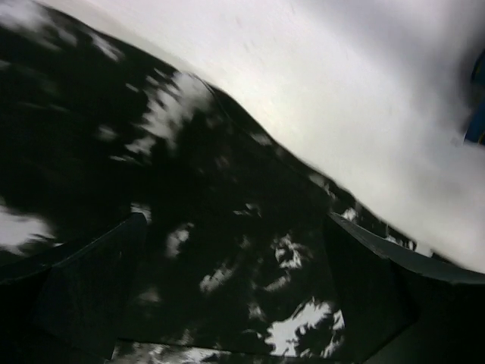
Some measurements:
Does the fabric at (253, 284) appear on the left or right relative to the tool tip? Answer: right
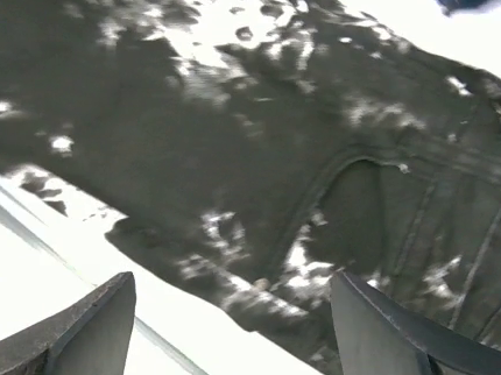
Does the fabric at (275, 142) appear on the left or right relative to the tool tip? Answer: right
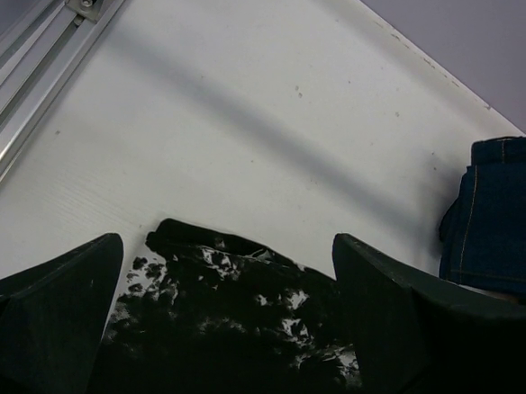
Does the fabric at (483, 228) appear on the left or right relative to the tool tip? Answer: right
